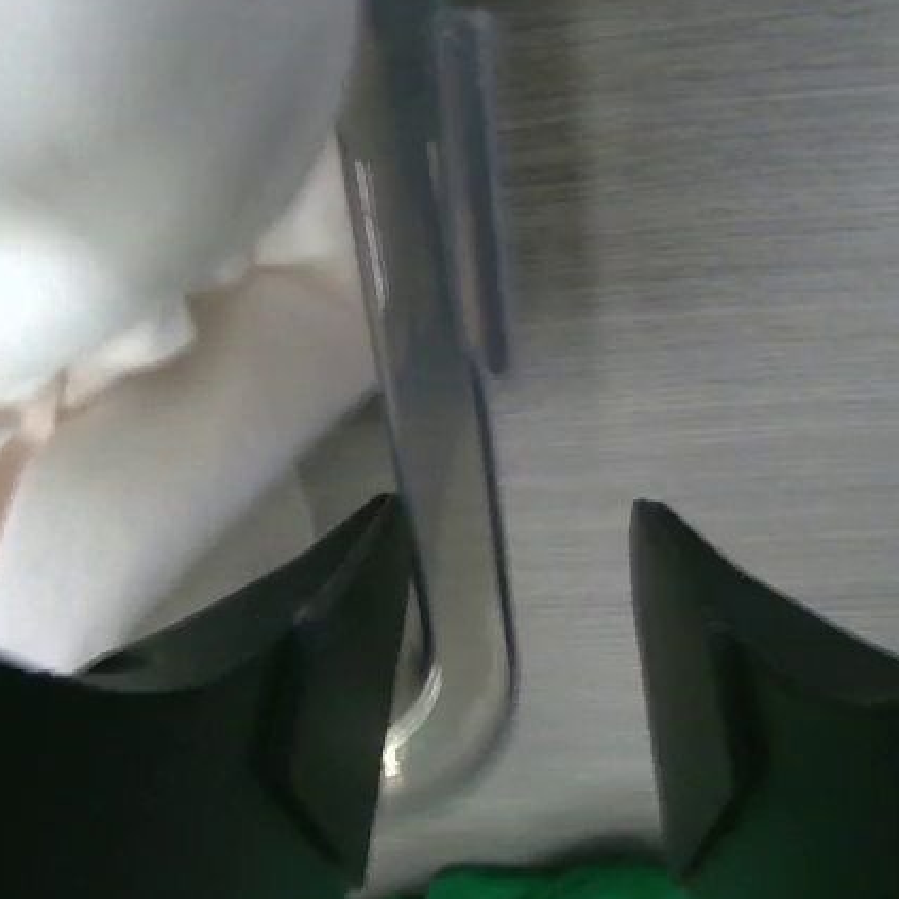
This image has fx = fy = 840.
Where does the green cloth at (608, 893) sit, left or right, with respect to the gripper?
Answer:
From what I can see, right.
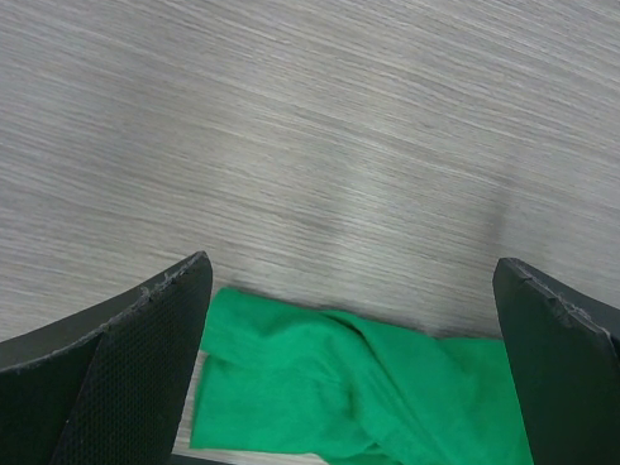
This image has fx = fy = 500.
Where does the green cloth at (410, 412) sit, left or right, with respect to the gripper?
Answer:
From what I can see, right.
